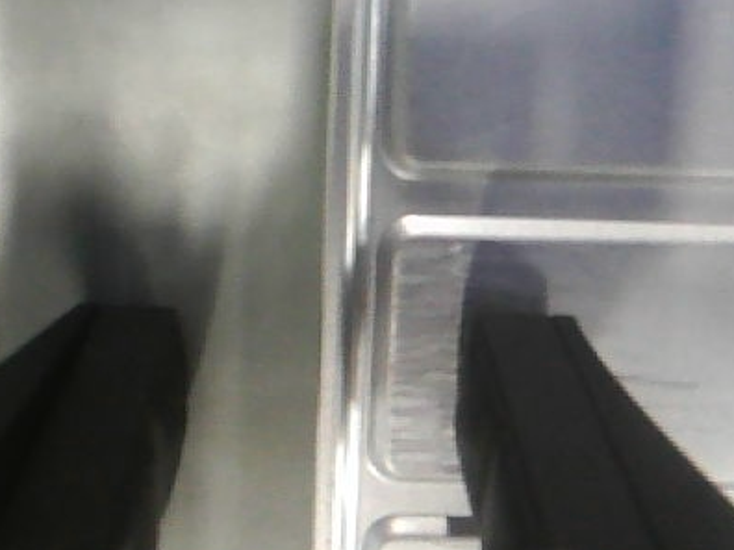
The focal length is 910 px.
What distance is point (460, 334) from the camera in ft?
0.429

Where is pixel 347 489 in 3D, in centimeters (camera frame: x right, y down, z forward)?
(-0.3, 3.1, 13.6)

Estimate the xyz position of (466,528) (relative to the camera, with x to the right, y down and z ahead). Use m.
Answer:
(0.014, 0.037, 0.140)

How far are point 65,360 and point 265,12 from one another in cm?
5.2

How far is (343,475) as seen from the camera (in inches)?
5.34

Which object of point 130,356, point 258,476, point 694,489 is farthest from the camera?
point 258,476

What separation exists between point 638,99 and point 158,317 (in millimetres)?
70

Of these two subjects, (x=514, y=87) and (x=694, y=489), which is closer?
(x=694, y=489)

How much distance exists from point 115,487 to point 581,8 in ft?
0.271

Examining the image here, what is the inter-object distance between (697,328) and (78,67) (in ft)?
0.310

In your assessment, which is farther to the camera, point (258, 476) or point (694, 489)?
point (258, 476)

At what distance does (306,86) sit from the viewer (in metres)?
0.123

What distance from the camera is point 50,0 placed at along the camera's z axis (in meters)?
0.119

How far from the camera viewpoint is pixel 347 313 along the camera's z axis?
0.429 feet

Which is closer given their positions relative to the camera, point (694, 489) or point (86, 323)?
point (694, 489)

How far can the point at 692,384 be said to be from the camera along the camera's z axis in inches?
5.45

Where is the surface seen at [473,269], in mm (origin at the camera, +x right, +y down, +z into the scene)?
(15, -1, 130)

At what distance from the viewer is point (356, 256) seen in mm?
129

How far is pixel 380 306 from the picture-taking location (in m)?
0.131

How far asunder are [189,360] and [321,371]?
1.9 cm

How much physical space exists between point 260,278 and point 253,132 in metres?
0.021

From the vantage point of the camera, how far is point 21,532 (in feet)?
0.267

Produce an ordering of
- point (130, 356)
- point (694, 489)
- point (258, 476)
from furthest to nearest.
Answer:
point (258, 476), point (130, 356), point (694, 489)
